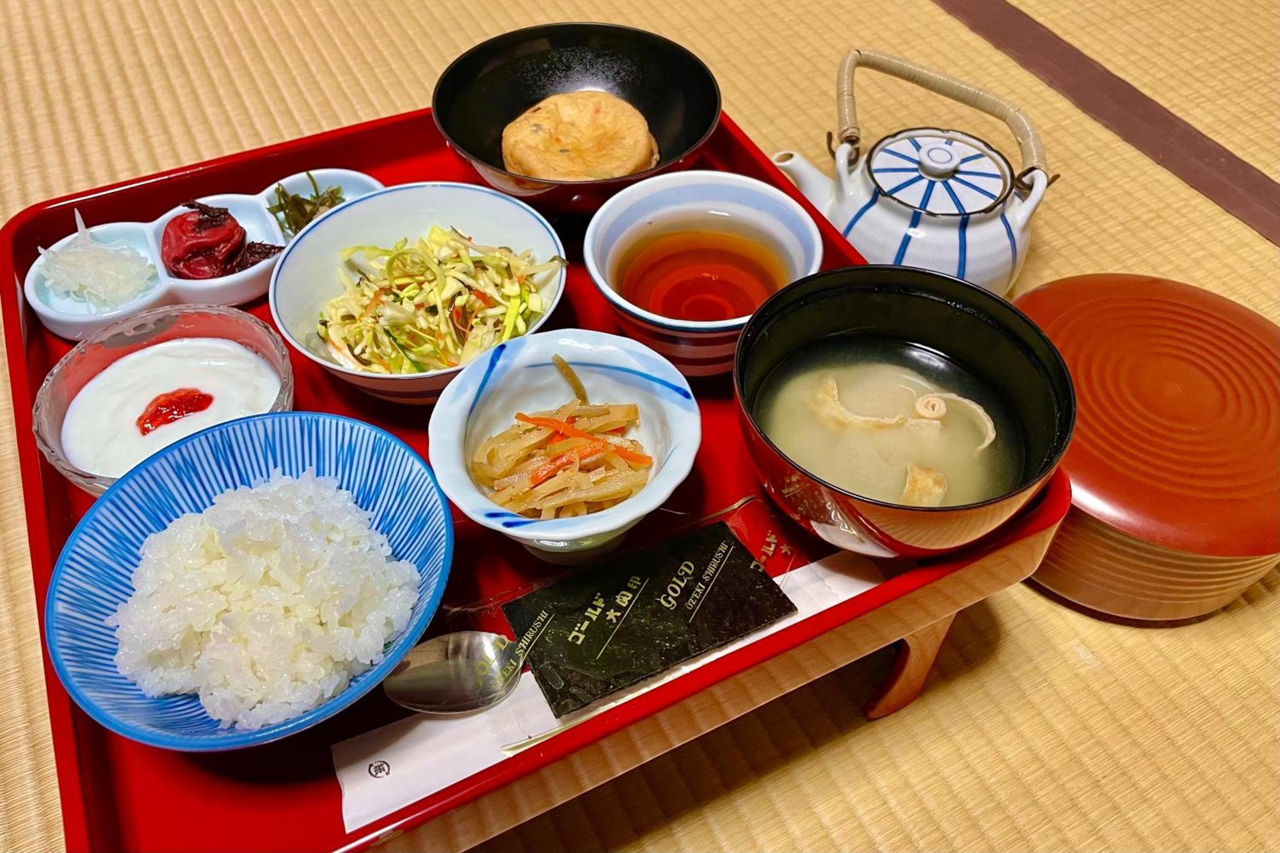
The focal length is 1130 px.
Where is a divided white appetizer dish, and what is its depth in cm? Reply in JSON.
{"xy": [176, 287], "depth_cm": 49.6}
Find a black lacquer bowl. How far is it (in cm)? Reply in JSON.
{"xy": [928, 328], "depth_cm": 42.3}
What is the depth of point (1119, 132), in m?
0.703
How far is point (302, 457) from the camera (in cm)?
41.4
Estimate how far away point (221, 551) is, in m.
0.371
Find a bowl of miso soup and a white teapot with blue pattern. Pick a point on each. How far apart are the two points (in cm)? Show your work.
Bowl of miso soup: at (900, 407), depth ≈ 41.9 cm
White teapot with blue pattern: at (929, 186), depth ≈ 52.3 cm
Difference across the image ≈ 11.0 cm
Depth difference = 52.3 - 41.9 = 10.4 cm
Total distance = sqrt(difference across the image^2 + depth difference^2) = sqrt(11.0^2 + 10.4^2) = 15.1 cm
